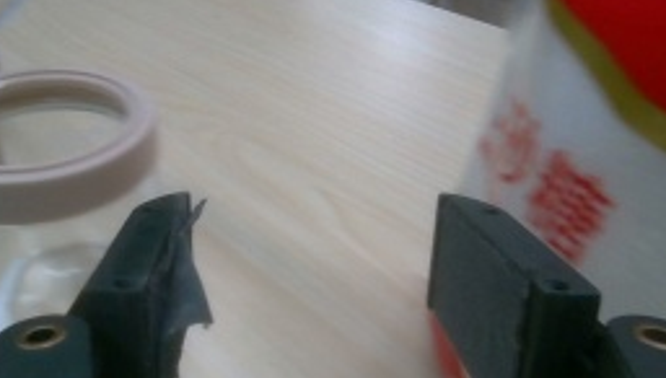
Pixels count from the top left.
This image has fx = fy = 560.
### Give me the range from the camera to point (537, 374). Answer in inches.
3.0

### what is distance of point (491, 187) to the camera
Answer in inches.
7.0

### Distance of point (16, 42) from the lens? Answer in inches.
17.0

### Checking: how far is point (374, 363) from my camera right now? Answer in inches.
9.1

### Determine whether point (81, 192) or point (605, 133) is closer to the camera.
point (605, 133)

### Guess how far point (79, 76) is from the lens. Answer in inches.
8.2

